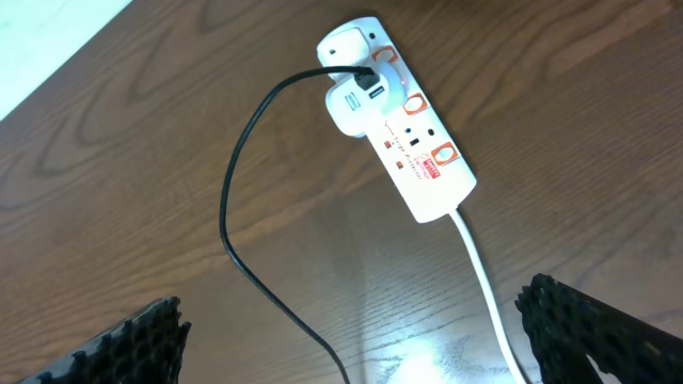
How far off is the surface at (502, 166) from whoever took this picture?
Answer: 323 millimeters.
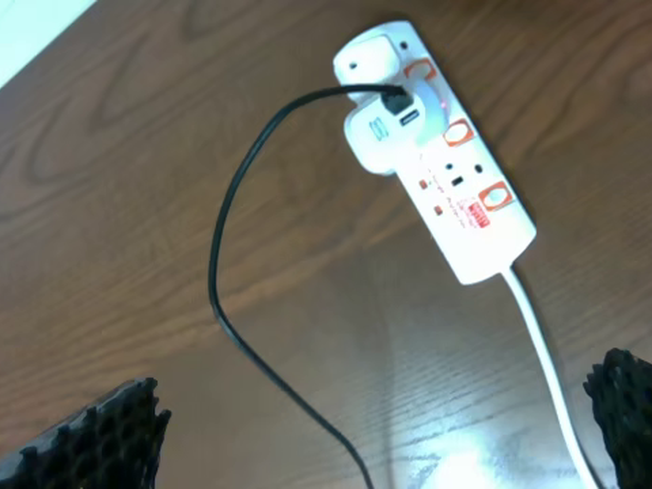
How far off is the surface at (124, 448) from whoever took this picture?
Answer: 84 millimeters.
